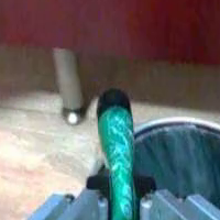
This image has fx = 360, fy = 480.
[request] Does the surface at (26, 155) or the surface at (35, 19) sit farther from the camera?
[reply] It's the surface at (26, 155).
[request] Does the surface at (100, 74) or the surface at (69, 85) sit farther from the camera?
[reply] It's the surface at (100, 74).
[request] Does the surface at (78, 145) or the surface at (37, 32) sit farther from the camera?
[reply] It's the surface at (78, 145).
